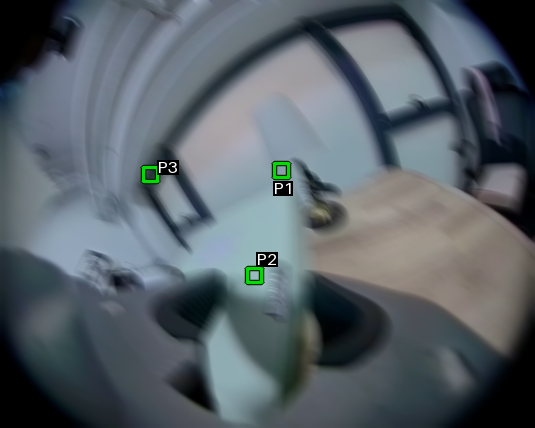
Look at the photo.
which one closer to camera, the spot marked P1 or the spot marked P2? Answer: Should be the spot marked P2.
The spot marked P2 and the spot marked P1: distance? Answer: Looks like 86.1 centimeters.
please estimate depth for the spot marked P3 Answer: Maybe 128.1 centimeters.
